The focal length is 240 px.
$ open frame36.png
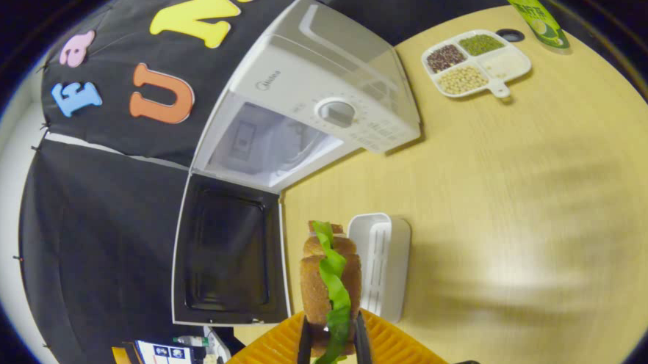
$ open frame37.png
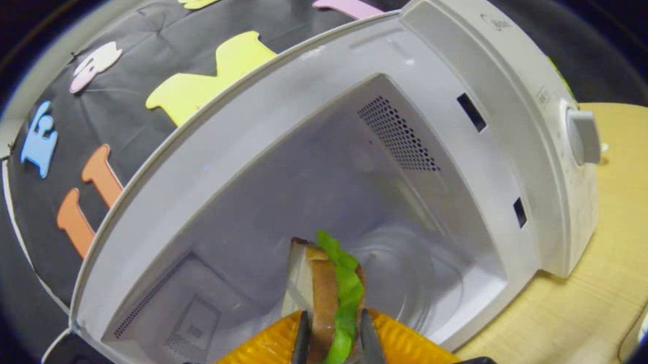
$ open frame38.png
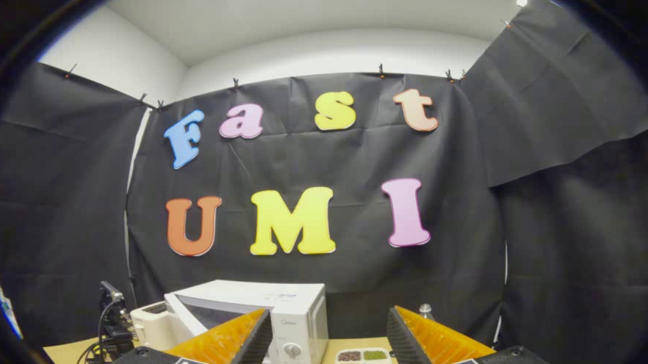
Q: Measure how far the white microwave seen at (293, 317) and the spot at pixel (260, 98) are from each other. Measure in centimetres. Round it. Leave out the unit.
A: 109
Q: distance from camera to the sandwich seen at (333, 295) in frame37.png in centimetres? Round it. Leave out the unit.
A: 11
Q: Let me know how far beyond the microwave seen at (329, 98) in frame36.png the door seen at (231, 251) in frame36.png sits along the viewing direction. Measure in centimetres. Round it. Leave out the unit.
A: 21
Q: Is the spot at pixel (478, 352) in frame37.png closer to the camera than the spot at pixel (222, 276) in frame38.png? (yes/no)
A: Yes.
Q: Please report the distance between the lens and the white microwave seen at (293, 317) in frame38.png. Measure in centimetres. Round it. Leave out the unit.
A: 43
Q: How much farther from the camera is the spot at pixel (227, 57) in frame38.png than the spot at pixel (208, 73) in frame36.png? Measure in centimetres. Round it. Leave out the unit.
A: 103
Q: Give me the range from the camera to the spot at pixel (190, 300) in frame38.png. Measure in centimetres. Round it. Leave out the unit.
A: 50
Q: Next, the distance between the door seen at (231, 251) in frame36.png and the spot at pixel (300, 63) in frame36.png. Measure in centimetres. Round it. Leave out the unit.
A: 42
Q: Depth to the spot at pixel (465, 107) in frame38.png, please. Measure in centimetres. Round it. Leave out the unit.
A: 96
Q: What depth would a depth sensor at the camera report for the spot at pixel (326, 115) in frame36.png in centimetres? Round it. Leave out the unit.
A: 25
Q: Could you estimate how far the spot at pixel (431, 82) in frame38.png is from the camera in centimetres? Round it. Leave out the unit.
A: 104
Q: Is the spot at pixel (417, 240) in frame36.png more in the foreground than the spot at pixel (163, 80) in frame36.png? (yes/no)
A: Yes.
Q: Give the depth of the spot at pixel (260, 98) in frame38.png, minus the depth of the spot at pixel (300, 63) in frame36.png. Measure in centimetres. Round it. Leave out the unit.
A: 90
